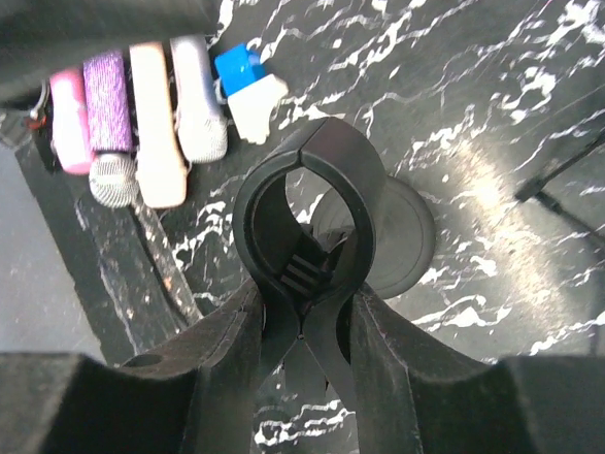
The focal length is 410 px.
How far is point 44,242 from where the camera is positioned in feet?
1.69

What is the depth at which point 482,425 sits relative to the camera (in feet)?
0.14

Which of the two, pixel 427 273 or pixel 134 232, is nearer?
pixel 427 273

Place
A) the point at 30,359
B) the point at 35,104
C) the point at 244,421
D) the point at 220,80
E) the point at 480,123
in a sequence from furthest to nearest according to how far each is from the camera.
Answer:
the point at 35,104
the point at 220,80
the point at 480,123
the point at 244,421
the point at 30,359

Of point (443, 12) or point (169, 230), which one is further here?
point (169, 230)

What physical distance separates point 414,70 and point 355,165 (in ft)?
0.88

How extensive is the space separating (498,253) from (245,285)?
0.27 metres

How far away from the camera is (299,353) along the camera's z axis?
0.15 meters

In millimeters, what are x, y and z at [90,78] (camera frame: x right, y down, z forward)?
(-222, -154, 425)

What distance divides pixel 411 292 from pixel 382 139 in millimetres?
139

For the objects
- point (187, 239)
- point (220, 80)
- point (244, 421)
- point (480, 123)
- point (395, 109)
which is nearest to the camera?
point (244, 421)

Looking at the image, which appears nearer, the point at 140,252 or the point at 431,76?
the point at 431,76

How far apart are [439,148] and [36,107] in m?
0.46

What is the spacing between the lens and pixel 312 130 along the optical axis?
4.71 inches

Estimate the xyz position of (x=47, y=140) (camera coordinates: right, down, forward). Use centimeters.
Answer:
(-30.9, -10.4, 49.3)

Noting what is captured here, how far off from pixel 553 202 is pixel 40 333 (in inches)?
23.97

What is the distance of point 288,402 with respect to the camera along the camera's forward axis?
414 millimetres

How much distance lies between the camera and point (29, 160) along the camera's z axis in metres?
0.51

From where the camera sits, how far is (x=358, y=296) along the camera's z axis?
0.399 feet

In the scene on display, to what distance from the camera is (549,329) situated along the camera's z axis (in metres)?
0.32

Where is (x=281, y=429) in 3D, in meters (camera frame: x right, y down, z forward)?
(-0.022, 0.212, 0.419)

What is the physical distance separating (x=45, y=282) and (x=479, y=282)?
0.52m

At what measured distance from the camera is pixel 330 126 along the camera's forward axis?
4.89 inches
